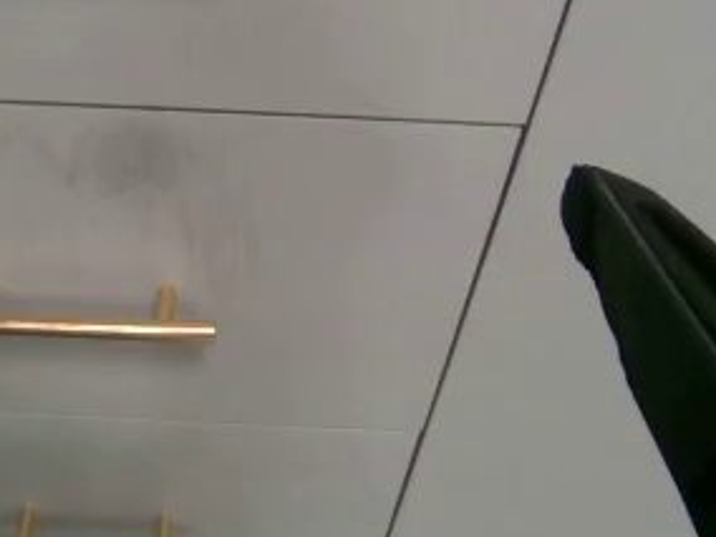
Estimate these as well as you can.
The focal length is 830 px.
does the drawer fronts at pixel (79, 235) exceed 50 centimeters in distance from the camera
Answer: no
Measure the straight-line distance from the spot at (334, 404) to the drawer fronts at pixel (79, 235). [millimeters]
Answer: 199 millimeters
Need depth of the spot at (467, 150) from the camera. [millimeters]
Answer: 386 millimeters
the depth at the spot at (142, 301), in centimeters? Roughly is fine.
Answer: 42 centimeters
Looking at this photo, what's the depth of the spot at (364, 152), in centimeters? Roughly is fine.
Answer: 38 centimeters
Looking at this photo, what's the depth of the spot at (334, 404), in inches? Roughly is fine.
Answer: 20 inches
